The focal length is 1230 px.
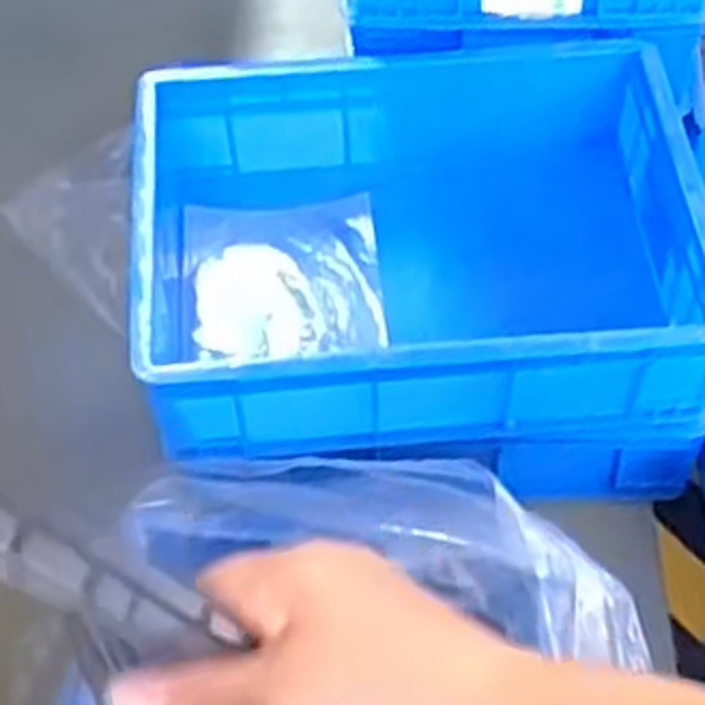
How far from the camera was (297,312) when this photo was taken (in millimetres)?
967

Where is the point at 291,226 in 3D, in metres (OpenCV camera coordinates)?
(-0.050, -0.103, 1.019)

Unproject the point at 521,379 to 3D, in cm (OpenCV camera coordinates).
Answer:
(11.6, 1.8, 84.1)

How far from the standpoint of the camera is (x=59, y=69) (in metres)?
1.325

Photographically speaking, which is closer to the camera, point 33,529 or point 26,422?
point 33,529

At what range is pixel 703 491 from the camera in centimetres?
99.8

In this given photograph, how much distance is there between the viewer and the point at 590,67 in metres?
1.021

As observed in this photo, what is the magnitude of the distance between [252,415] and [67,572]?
1.639 ft

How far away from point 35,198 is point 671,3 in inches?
22.16

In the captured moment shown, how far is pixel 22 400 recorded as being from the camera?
1282 millimetres

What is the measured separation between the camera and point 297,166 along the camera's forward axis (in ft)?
3.391

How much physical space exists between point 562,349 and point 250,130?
357mm

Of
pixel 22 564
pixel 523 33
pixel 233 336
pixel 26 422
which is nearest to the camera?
pixel 22 564

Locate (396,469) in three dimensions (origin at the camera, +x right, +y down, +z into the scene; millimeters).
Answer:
(30, 79, 823)

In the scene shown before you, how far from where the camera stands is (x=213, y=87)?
1.017 metres

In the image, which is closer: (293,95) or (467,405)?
(467,405)

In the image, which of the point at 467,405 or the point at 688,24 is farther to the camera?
the point at 688,24

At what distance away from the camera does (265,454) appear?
0.874m

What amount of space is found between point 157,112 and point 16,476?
0.460 meters

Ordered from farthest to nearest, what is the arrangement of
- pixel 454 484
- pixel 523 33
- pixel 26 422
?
pixel 26 422, pixel 523 33, pixel 454 484

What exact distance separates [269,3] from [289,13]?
3.5cm

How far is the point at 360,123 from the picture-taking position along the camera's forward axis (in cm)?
101.7

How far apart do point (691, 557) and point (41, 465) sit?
677mm
